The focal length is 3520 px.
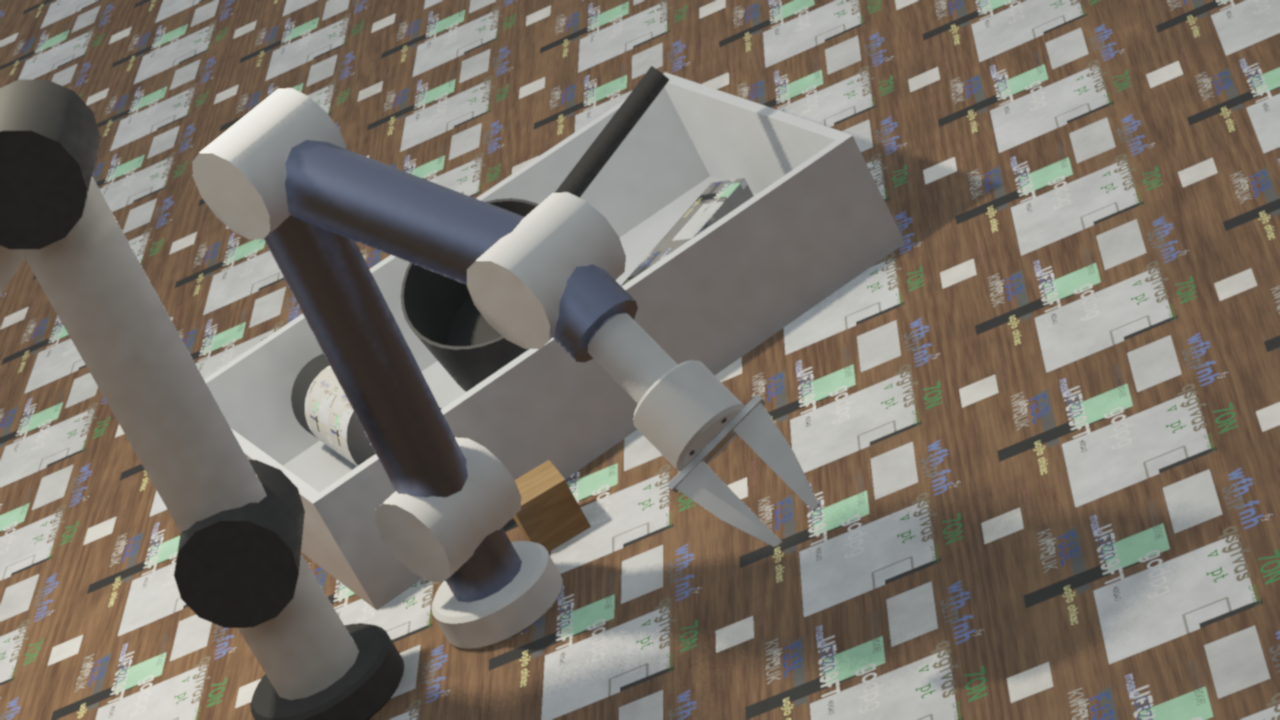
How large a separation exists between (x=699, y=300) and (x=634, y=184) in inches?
15.99

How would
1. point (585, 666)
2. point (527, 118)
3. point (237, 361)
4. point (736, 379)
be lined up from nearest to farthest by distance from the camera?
point (585, 666) → point (736, 379) → point (237, 361) → point (527, 118)

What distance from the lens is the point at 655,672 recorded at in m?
2.800

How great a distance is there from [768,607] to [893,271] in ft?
1.701

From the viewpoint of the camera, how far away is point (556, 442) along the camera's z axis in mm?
3156

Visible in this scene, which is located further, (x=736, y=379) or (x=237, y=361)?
(x=237, y=361)

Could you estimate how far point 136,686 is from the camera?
10.519ft

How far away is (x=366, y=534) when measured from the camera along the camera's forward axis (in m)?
3.096

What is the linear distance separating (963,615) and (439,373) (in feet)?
3.133

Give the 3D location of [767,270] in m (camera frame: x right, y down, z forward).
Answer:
(0.116, -0.082, 3.209)

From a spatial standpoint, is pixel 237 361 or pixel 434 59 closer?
pixel 237 361

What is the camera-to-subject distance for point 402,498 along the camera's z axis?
291.9 centimetres

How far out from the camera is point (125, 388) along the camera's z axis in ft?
9.277

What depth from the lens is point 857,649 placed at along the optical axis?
269.0cm

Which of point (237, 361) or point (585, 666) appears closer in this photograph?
point (585, 666)

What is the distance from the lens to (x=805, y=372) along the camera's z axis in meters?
3.131

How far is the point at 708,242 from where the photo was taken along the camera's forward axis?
10.423 feet

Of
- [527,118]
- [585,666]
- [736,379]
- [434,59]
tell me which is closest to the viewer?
[585,666]

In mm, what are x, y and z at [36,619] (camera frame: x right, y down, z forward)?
(-588, 253, 3434)

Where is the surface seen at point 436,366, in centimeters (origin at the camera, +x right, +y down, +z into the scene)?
(-20.3, 0.6, 350.7)

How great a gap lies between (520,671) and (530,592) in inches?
3.10

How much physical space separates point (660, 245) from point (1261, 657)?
109.9 centimetres

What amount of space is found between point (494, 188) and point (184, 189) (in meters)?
0.919
